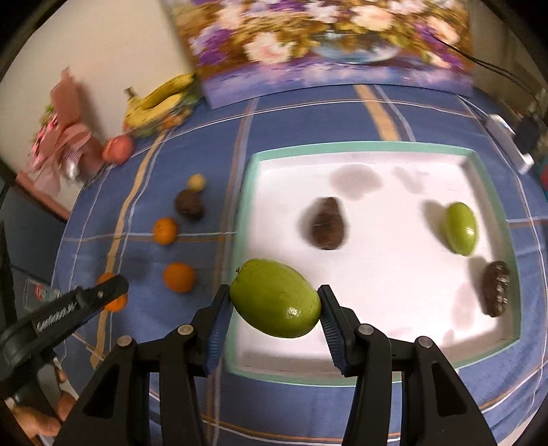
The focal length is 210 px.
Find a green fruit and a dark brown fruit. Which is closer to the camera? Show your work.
Green fruit: at (276, 301), depth ≈ 9.4 cm
Dark brown fruit: at (328, 225), depth ≈ 17.0 cm
Depths: 9.4 < 17.0
Answer: green fruit
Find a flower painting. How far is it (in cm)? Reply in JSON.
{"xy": [288, 55], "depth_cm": 26.9}
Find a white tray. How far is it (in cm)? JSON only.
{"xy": [394, 271], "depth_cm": 16.6}
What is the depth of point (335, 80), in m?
0.298
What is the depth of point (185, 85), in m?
0.329
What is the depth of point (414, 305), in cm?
14.9
